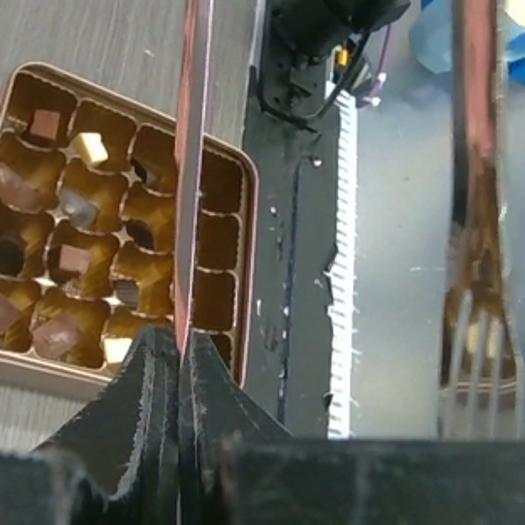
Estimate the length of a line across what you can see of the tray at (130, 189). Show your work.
Physical span ≈ 19.0 cm
Edge pixels: (31, 385), (113, 93)
Span in pixels = √((113 - 31)² + (385 - 93)²) = 303 px
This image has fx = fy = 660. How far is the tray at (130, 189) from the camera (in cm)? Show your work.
Distance from the camera = focal length · physical span / span in pixels = 660 · 19.0 / 303 = 41.4 cm
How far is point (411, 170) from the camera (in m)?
0.669
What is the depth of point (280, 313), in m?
0.520
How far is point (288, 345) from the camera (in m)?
0.514
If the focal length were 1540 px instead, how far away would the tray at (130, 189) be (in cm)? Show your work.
Distance from the camera = focal length · physical span / span in pixels = 1540 · 19.0 / 303 = 96.6 cm
